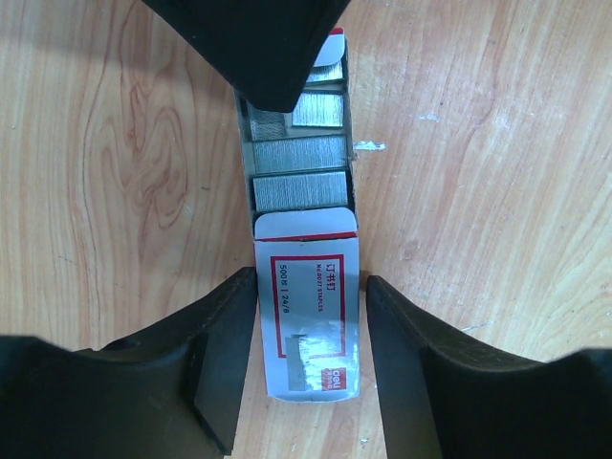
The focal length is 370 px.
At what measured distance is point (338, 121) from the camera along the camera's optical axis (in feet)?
0.423

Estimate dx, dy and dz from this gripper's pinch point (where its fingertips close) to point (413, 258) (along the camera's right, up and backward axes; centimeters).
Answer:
(4.1, 0.8, 0.0)

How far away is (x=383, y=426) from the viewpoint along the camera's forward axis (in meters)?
0.107

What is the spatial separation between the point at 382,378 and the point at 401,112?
0.091m

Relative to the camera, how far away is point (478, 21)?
12.8 centimetres

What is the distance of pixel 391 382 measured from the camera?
0.097 metres

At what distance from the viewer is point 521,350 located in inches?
6.25

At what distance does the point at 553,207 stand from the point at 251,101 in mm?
119

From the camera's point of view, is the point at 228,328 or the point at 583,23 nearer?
the point at 228,328

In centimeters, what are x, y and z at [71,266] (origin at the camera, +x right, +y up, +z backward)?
(-10.0, -1.4, -15.3)

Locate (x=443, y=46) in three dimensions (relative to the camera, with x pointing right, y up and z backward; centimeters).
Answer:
(4.6, 6.5, -13.0)

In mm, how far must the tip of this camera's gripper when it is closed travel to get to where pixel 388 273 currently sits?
32

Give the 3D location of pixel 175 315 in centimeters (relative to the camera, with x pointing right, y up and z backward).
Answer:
(-3.5, -2.1, -9.6)

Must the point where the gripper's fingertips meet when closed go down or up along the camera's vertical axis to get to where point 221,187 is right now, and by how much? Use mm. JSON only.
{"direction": "up", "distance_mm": 36}

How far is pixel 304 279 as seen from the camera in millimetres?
138

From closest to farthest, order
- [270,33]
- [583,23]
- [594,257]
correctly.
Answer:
[270,33] → [583,23] → [594,257]

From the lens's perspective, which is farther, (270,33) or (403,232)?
(403,232)

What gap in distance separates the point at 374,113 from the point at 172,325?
0.323 feet

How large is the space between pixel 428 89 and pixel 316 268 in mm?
76

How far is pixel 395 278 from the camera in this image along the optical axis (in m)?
0.152

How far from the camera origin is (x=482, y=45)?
0.129 metres

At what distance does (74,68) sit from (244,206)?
0.079 meters

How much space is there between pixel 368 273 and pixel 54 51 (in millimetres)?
142

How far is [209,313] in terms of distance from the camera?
0.318ft

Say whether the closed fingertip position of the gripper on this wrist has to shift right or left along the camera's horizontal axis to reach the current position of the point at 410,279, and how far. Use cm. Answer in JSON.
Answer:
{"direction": "right", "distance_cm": 4.1}

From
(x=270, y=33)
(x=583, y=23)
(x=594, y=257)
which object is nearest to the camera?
(x=270, y=33)

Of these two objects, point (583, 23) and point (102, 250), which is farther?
point (102, 250)
